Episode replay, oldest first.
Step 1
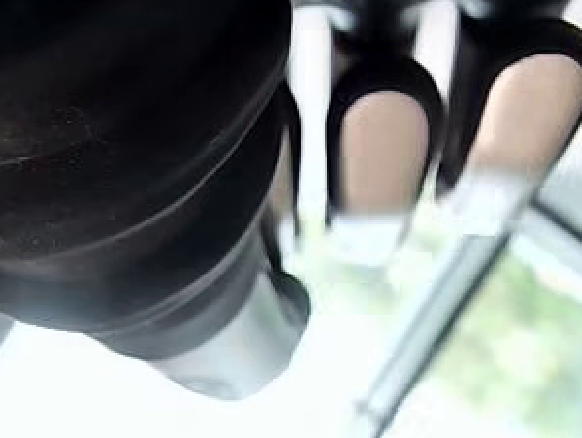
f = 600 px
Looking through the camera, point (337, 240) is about 11.4 cm away.
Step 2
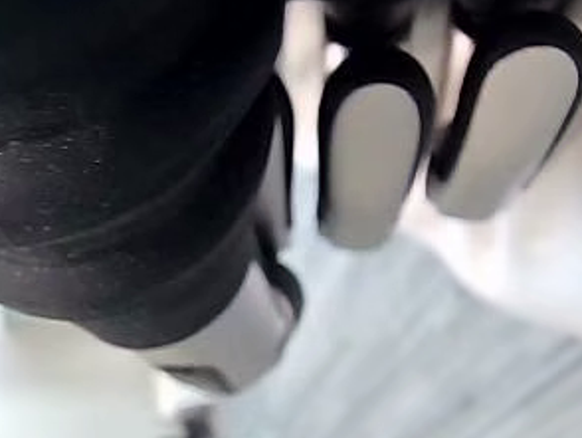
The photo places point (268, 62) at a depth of 6.4 cm.
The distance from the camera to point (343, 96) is 8.6 cm.
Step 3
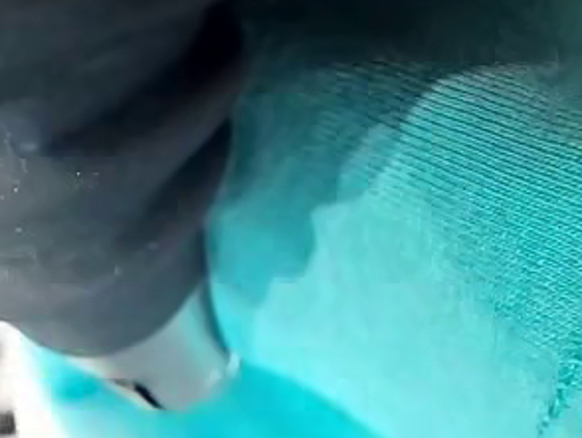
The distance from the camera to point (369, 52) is 6.9 cm.
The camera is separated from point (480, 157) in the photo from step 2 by 10.1 cm.
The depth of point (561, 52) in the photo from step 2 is 8.5 cm.
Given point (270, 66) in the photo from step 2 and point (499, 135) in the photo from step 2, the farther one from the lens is point (499, 135) in the photo from step 2.
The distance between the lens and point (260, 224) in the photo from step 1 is 9.9 cm.
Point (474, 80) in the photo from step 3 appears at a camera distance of 6.3 cm.
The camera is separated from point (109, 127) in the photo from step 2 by 5.3 cm.
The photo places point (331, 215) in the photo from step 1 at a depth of 10.8 cm.
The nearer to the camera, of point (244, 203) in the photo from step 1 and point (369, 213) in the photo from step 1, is point (244, 203) in the photo from step 1.
